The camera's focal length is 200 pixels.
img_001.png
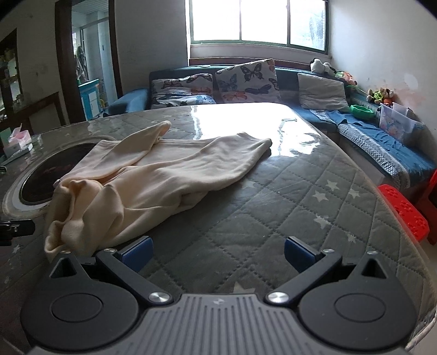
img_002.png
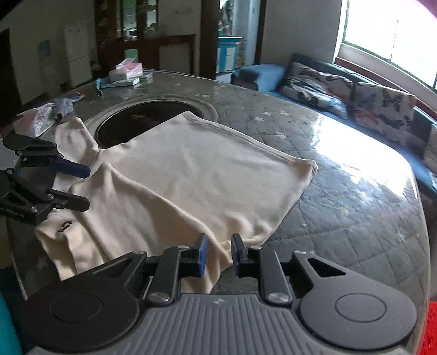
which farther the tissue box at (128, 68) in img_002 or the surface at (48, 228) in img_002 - the tissue box at (128, 68) in img_002
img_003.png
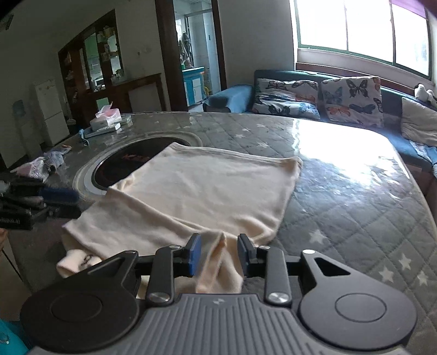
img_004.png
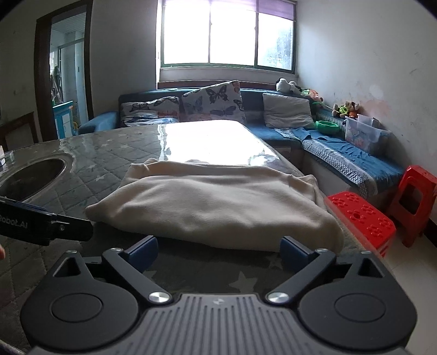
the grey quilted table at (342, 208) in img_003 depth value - 23.8 cm
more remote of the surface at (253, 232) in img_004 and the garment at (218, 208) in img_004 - the garment at (218, 208) in img_004
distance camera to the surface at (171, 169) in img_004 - 29.0 cm
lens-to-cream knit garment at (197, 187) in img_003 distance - 29.6 cm
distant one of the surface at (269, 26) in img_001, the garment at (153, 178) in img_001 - the surface at (269, 26) in img_001
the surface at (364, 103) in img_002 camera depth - 127.2 cm
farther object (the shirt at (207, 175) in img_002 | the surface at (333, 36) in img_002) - the surface at (333, 36) in img_002
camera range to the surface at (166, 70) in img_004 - 225.2 cm
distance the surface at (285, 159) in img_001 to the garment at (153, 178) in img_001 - 20.6 cm
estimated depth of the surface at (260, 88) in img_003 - 169.8 cm
